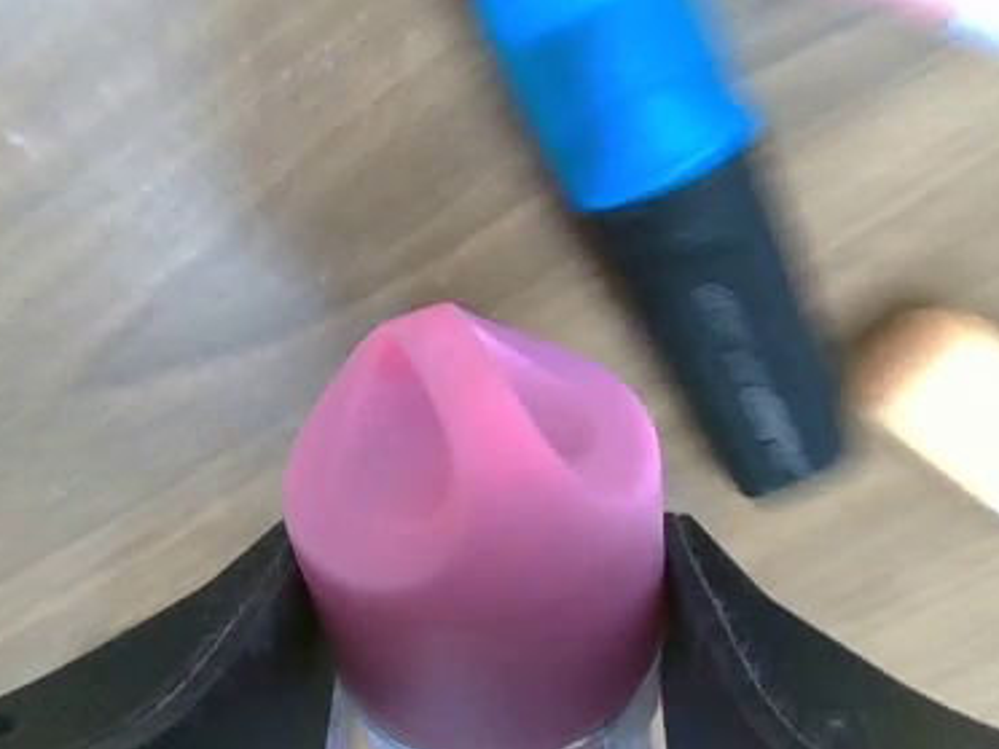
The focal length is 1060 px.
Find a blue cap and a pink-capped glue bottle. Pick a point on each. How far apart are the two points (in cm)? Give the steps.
Blue cap: at (589, 14), depth ≈ 12.5 cm
Pink-capped glue bottle: at (471, 479), depth ≈ 11.0 cm
Offset in the image plane ≈ 5.6 cm
Depth offset = 12.5 − 11.0 = 1.5 cm
Straight-line distance = √(offset in the image plane² + depth offset²) = √(5.6² + 1.5²) = 5.8 cm
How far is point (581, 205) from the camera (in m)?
0.145
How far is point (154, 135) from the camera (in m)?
0.143
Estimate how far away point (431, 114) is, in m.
0.147
